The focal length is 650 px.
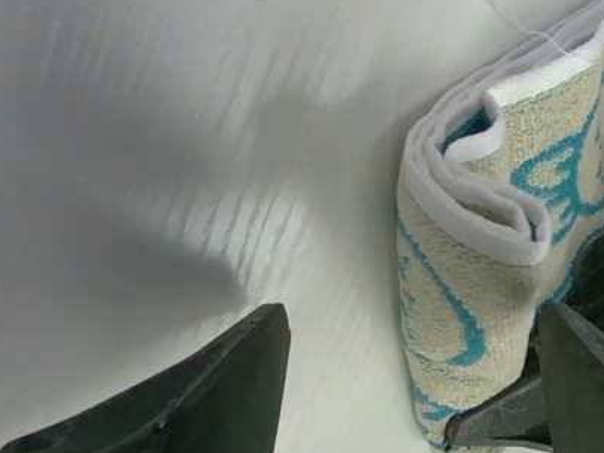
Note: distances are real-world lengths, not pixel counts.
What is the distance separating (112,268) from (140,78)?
3.8 centimetres

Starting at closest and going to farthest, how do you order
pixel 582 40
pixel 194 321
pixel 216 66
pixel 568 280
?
pixel 216 66, pixel 194 321, pixel 582 40, pixel 568 280

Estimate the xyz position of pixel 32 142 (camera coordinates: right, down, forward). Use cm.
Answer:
(-4.4, -1.4, 11.6)

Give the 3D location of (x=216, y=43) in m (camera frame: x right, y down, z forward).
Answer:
(-0.016, -0.035, 0.128)

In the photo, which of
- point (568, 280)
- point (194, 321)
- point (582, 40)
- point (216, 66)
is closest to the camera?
point (216, 66)

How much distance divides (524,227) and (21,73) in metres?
0.108

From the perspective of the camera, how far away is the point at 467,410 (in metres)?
0.206

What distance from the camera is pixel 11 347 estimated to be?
0.128m

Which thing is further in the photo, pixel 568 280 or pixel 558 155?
pixel 568 280

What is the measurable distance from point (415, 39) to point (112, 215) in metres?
0.081

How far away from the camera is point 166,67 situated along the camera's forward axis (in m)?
0.125

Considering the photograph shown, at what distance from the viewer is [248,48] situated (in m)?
0.133

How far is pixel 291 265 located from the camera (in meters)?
0.162

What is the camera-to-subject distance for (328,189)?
0.159m

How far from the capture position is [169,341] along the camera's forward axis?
0.149m

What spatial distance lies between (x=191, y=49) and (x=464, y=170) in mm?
71

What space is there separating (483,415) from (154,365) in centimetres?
11.3

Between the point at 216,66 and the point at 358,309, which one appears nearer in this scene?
the point at 216,66

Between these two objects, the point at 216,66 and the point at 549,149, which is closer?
the point at 216,66

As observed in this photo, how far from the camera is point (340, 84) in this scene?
5.87 inches

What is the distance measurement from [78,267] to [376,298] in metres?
0.086

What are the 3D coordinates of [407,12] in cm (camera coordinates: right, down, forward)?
(2.5, -5.1, 15.3)

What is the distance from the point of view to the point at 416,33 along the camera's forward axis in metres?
0.157
